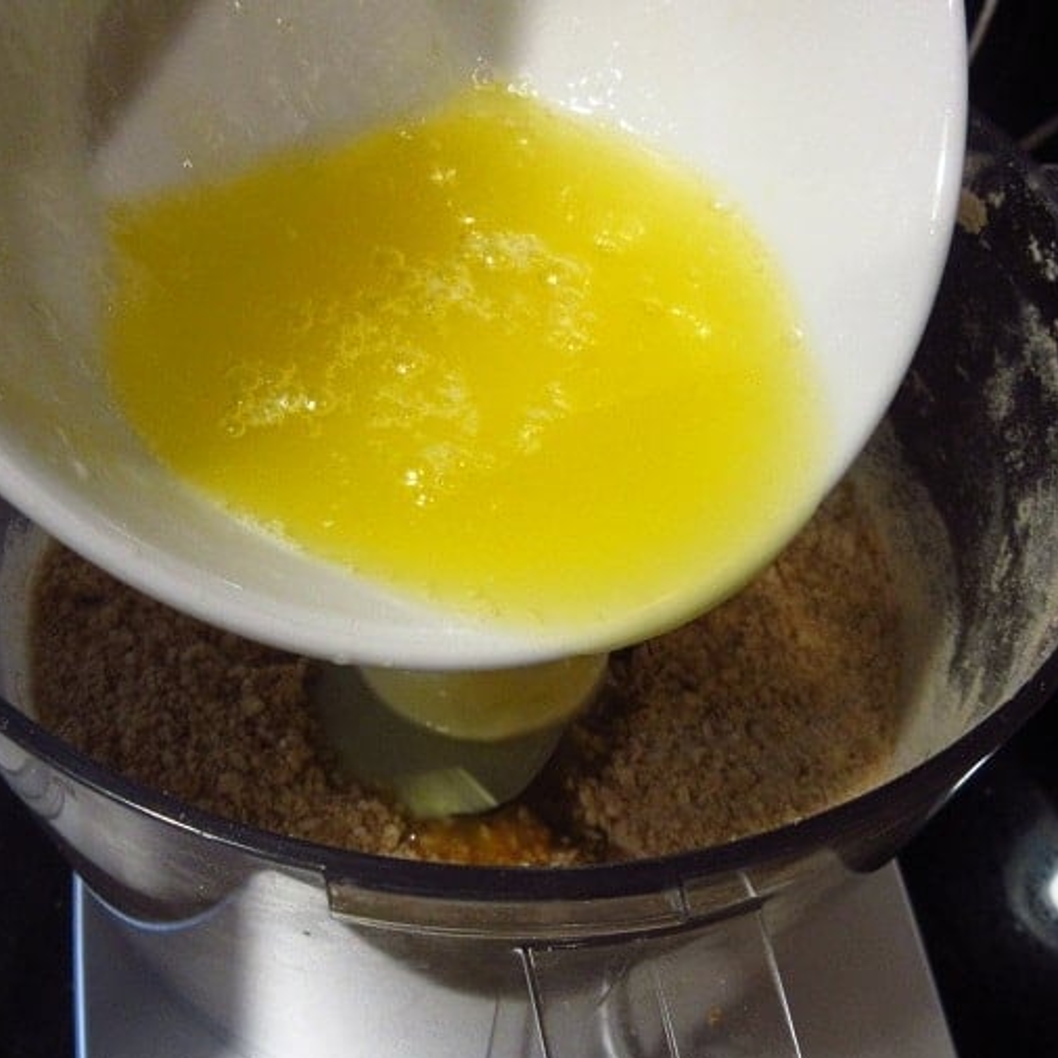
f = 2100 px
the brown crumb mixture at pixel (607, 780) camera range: 37cm.
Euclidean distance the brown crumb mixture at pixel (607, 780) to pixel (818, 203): 11cm.
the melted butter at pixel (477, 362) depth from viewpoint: 31cm.
